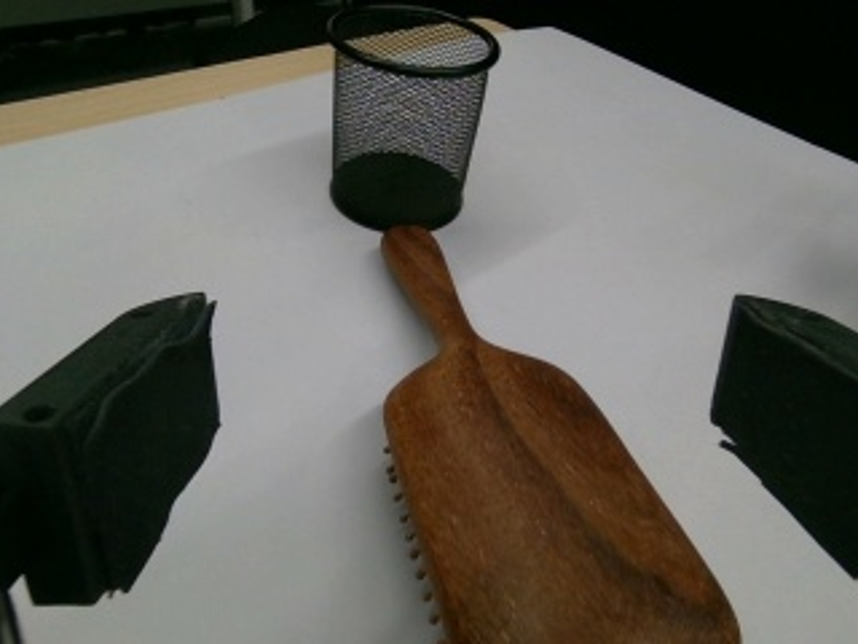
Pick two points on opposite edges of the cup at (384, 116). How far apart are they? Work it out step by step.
True size ≈ 7.7 cm
Endpoints: (333, 116), (478, 116)
Apparent size = 478 - 333 = 145 px
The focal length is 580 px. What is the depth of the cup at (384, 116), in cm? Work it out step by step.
Distance from the camera = focal length * true size / apparent size = 580 * 7.7 / 145 = 30.8 cm
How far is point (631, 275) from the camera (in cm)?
34.3
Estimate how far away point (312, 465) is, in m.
0.229
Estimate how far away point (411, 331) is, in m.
0.288
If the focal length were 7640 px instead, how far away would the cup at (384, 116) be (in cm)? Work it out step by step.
Distance from the camera = focal length * true size / apparent size = 7640 * 7.7 / 145 = 405.7 cm
